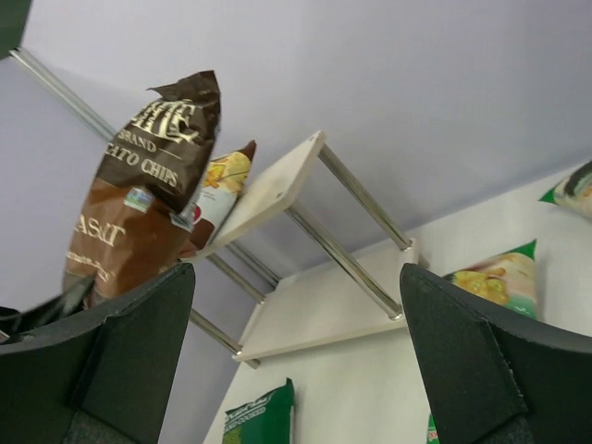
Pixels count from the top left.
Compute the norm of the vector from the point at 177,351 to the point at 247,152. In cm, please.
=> 61.2cm
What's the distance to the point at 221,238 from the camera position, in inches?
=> 23.0in
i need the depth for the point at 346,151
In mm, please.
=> 790mm
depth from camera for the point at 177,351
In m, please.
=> 0.131m
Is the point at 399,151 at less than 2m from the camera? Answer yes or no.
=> Yes
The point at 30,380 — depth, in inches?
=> 2.4in
